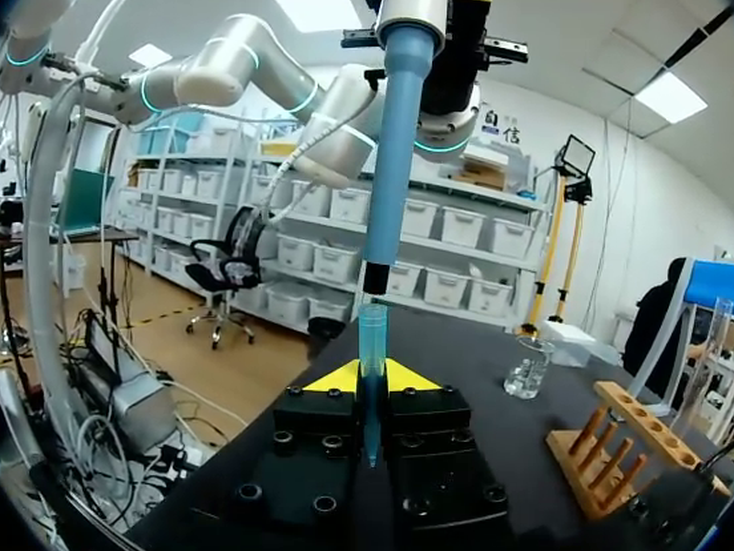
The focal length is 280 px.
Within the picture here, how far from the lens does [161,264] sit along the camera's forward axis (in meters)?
2.477

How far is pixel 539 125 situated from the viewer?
1946 mm

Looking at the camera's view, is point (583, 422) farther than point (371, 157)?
No

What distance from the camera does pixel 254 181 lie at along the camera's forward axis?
6.588 ft

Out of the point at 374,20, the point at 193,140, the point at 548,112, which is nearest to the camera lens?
the point at 374,20

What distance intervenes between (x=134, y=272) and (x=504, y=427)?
11.894 feet

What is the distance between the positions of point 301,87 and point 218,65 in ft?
0.680

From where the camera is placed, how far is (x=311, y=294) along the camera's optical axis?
216.3 cm

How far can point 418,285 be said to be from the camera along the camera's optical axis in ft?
6.427

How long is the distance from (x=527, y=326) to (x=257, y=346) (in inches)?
72.59

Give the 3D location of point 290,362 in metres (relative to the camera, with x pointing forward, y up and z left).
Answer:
(1.763, -0.582, 0.509)

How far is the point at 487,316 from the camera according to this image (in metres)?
1.795

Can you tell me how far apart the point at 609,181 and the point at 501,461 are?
9.514ft

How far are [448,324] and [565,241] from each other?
203.6 cm

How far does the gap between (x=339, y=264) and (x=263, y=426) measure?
5.579 ft

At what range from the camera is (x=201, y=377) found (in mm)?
1289

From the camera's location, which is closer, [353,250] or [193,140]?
[353,250]

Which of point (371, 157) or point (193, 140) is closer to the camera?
point (371, 157)

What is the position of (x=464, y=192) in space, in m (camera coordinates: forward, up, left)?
(1.782, 0.565, -0.669)

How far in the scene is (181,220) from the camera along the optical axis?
2.302 metres

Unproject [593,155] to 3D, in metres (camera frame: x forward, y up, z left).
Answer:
(1.296, 0.787, -1.527)

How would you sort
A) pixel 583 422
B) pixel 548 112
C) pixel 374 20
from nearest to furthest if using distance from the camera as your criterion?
pixel 583 422 < pixel 374 20 < pixel 548 112

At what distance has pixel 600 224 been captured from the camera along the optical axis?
1883 mm
